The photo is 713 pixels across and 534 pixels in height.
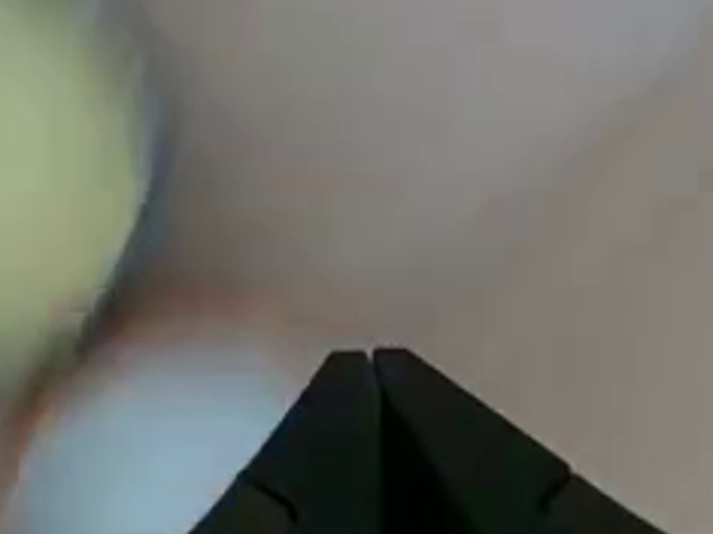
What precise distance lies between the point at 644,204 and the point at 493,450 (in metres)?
0.111

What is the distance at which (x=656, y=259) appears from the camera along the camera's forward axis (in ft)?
0.605

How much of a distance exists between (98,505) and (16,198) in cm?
4.4

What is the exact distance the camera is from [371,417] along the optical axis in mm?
88

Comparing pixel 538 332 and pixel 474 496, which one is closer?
pixel 474 496

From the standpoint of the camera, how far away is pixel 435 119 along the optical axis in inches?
6.57

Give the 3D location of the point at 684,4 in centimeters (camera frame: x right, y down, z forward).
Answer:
(5.7, -4.6, 17.3)

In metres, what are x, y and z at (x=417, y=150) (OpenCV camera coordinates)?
(0.010, -0.020, 0.167)

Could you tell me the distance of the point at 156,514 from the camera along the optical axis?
13.6 cm

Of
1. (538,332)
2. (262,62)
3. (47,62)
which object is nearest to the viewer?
(47,62)

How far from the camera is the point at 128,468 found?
13.6cm

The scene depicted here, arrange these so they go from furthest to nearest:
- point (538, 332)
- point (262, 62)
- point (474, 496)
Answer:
1. point (538, 332)
2. point (262, 62)
3. point (474, 496)

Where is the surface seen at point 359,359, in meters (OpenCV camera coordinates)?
(0.000, 0.010, 0.104)

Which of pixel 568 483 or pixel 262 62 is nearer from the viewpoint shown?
pixel 568 483

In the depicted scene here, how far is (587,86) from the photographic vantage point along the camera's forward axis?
173 millimetres

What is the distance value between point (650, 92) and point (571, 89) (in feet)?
0.049

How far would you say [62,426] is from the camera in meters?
0.136

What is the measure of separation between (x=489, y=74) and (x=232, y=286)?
56mm

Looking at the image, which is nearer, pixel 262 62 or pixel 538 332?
pixel 262 62

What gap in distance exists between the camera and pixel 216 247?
162mm

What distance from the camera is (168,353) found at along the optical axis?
0.142m

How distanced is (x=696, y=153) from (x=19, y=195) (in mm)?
119
